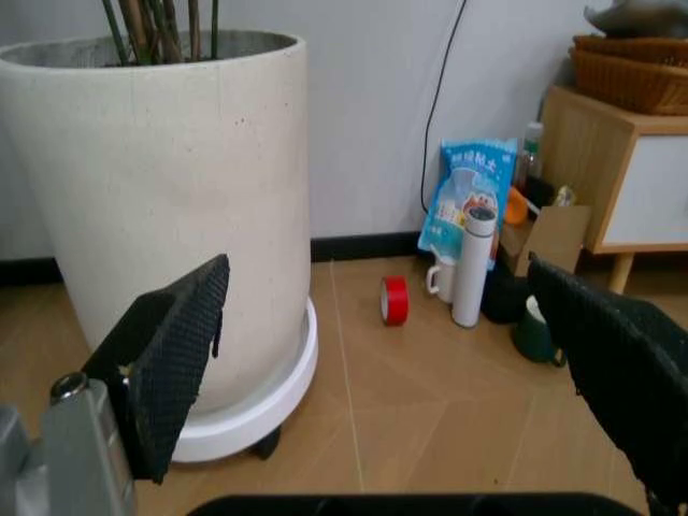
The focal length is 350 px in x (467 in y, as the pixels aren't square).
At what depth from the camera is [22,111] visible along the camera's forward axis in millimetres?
359

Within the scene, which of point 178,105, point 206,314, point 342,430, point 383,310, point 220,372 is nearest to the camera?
point 206,314

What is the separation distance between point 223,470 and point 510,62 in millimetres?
983

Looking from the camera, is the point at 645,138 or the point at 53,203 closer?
the point at 53,203

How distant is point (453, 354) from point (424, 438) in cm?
20.3

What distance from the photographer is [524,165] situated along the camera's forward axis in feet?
3.05

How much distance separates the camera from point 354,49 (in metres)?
0.86

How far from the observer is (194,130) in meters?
0.37

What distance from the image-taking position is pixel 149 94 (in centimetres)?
34.4

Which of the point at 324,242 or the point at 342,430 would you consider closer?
the point at 342,430

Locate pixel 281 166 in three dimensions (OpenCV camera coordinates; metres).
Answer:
(-0.078, -0.095, 0.459)

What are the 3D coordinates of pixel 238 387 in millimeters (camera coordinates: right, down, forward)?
(-156, 143, 531)

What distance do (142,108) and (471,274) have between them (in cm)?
69.5

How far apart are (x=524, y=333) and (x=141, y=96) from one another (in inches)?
31.02

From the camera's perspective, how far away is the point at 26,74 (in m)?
0.34

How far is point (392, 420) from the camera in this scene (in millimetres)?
680

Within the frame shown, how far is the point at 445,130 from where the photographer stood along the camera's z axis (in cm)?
96.4
